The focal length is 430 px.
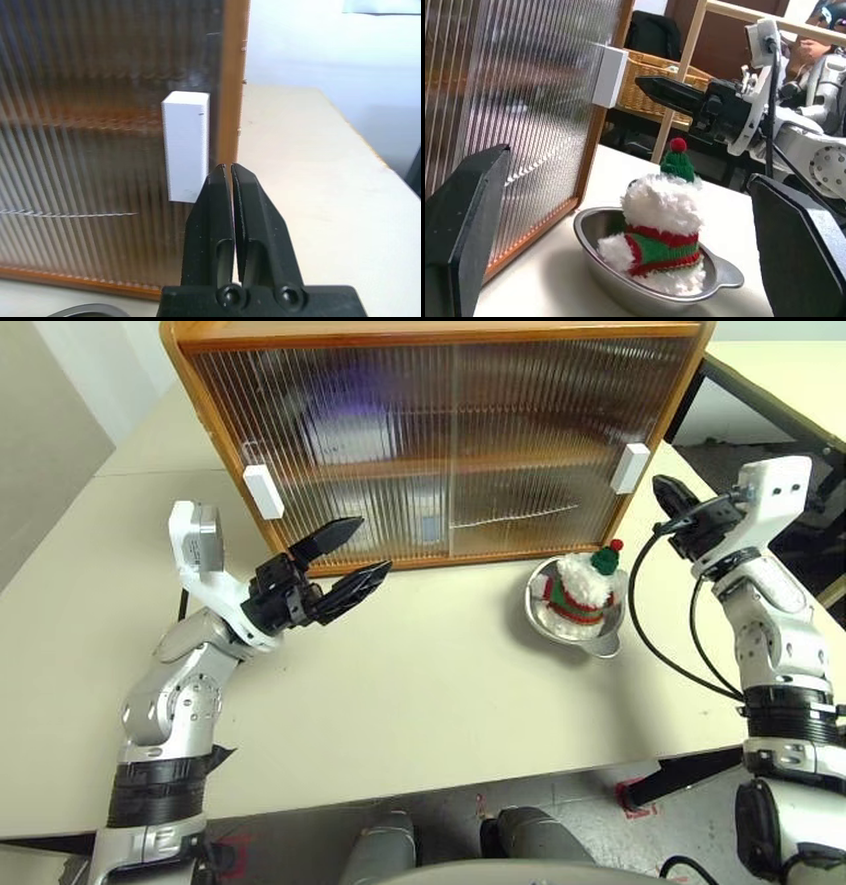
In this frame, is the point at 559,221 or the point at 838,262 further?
the point at 559,221

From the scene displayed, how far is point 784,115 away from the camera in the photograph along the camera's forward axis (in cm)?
43.4

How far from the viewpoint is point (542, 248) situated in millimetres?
422

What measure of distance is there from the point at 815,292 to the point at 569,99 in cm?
32.7

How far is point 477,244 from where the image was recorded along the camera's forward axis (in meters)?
0.079

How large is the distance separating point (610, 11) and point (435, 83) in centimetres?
23.6

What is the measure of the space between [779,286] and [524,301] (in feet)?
0.964

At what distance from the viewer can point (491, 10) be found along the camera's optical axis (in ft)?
0.762

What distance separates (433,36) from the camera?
0.196 metres

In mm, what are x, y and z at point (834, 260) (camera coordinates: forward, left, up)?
(79, -35, -18)

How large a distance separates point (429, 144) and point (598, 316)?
21.3 centimetres

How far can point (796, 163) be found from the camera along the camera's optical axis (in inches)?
16.74

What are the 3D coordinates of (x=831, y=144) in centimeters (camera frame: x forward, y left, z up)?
(40.7, -17.9, 1.3)

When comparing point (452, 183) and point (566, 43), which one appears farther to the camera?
point (566, 43)

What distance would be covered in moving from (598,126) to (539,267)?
161 mm

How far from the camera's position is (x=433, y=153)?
8.81 inches

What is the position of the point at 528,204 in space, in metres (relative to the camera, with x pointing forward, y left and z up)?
(0.372, 0.094, -0.040)

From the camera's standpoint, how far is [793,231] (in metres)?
0.092

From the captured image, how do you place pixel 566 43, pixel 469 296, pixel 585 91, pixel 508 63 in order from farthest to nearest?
pixel 585 91 > pixel 566 43 > pixel 508 63 > pixel 469 296

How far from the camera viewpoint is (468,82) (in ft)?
0.761

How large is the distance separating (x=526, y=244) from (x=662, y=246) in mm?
127

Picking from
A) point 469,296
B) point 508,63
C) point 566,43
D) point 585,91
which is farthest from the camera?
point 585,91
